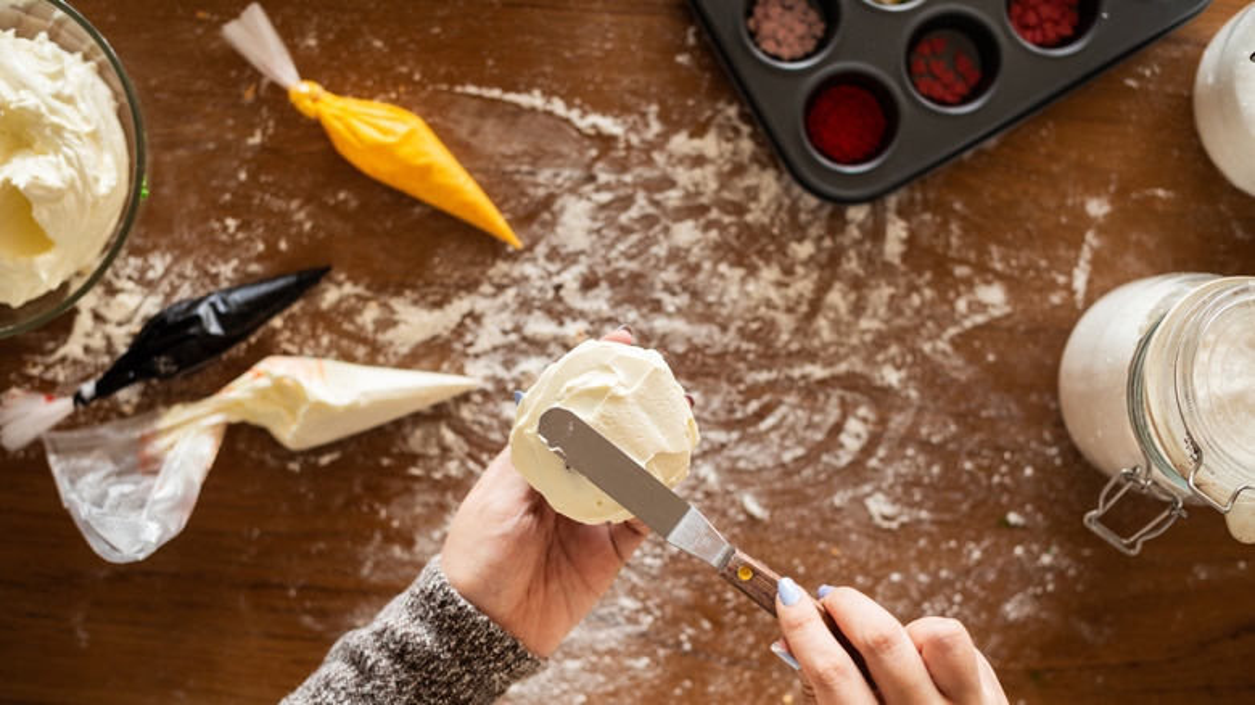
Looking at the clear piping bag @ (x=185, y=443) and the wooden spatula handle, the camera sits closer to the wooden spatula handle.
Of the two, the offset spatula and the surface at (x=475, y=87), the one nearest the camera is the offset spatula.
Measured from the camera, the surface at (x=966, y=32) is 620 millimeters away.
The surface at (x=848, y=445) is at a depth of 628 millimeters.
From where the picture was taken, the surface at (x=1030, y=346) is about 631 millimeters away.
